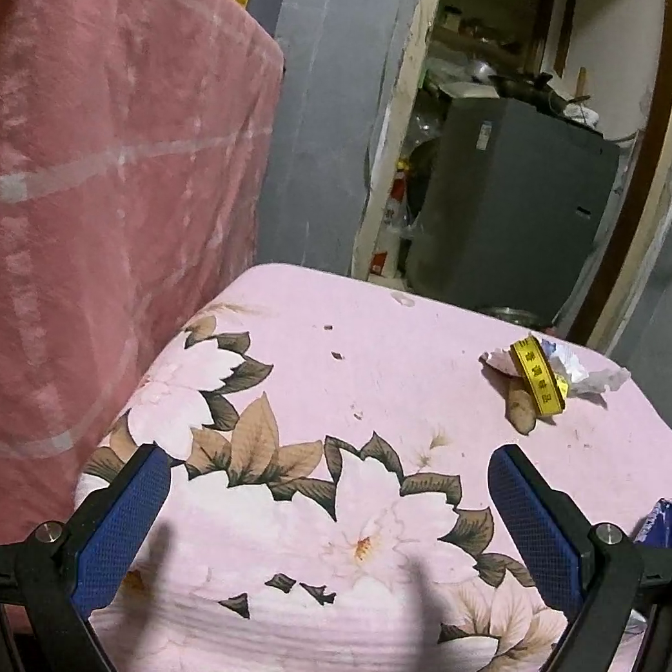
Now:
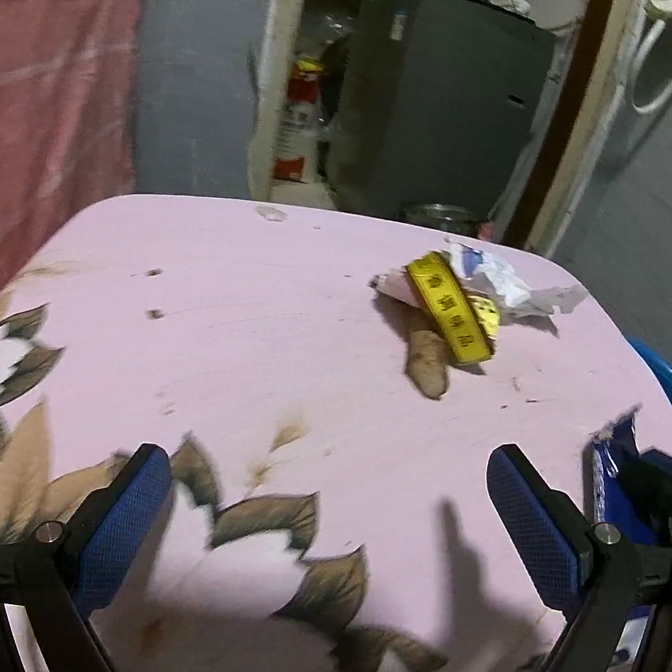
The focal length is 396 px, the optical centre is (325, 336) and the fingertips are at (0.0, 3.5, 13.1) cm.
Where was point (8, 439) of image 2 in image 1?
[236, 416]
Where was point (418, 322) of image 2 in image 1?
[515, 385]
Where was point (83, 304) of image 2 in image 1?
[278, 338]
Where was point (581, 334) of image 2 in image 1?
[624, 411]
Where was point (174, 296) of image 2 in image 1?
[346, 346]
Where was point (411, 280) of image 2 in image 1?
[514, 355]
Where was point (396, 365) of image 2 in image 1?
[500, 412]
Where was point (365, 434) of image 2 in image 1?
[484, 448]
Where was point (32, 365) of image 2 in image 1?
[249, 372]
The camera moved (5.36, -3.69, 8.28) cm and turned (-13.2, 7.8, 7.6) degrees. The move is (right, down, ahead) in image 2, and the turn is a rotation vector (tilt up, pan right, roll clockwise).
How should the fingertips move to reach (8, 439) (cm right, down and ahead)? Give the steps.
In image 1: (236, 416)
Lens distortion: too large to triangulate
Depth ≈ 11.3 cm
Right of the camera ≈ -12.3 cm
Down from the camera ≈ 4.0 cm
Offset = (right, down, depth) - fingertips = (-12.3, 4.0, 11.3) - (0.0, 3.5, 13.1) = (-12.3, 0.5, -1.8) cm
Between the fingers? no
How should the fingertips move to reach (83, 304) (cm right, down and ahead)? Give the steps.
In image 1: (278, 338)
Lens distortion: too large to triangulate
Depth ≈ 17.8 cm
Right of the camera ≈ -12.6 cm
Down from the camera ≈ -1.7 cm
Offset = (right, down, depth) - fingertips = (-12.6, -1.7, 17.8) - (0.0, 3.5, 13.1) = (-12.6, -5.2, 4.7) cm
Between the fingers? no
